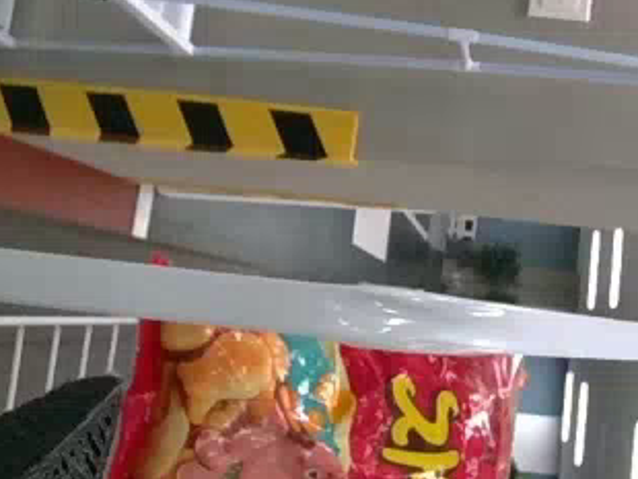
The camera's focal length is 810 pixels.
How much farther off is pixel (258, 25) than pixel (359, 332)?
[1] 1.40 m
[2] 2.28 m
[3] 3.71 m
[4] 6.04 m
[1]
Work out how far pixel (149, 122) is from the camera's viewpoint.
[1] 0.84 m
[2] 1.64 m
[2]
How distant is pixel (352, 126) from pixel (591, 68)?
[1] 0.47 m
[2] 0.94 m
[1]
